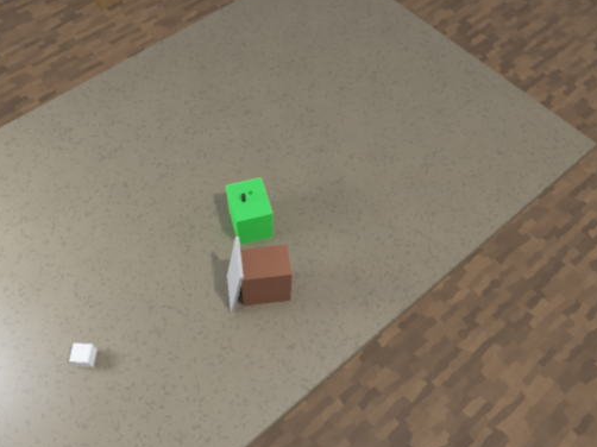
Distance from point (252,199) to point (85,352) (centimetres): 30.4 cm
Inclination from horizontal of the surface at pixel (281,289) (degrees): 90 deg
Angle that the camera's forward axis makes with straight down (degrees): 31 deg
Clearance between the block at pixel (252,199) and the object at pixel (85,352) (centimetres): 24.6 cm
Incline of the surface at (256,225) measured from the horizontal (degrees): 90 deg
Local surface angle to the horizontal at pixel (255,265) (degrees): 0 deg
